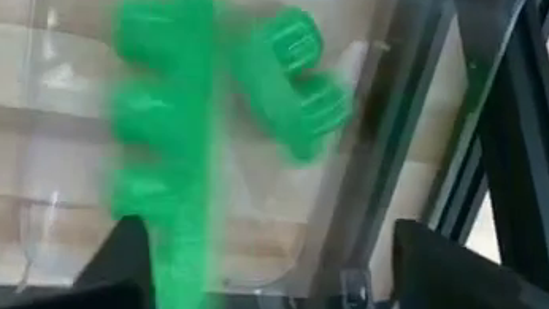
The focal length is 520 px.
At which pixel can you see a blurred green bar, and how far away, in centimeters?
(167, 167), 25.2 centimeters

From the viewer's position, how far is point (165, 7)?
0.22 meters

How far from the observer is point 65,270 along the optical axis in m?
0.27

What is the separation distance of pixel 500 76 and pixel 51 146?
0.634 ft

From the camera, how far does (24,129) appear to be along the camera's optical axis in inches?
9.20

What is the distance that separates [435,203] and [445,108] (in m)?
0.05

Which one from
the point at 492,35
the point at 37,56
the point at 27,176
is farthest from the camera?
the point at 27,176

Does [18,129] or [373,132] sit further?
[373,132]

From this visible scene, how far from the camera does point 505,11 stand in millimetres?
177

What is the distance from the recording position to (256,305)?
11.68 inches

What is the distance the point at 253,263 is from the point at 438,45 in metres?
0.15

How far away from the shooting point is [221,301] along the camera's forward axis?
29.0cm

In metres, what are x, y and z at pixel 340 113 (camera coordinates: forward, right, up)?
(0.263, 0.034, 0.021)

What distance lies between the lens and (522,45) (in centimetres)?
17.8

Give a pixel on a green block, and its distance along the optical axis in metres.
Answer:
(292, 80), 0.248 metres

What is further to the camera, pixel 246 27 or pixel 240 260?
pixel 240 260

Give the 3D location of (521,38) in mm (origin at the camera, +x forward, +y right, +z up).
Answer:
(179, 87, 41)

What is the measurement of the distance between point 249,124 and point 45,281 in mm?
133

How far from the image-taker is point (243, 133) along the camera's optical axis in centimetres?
25.7
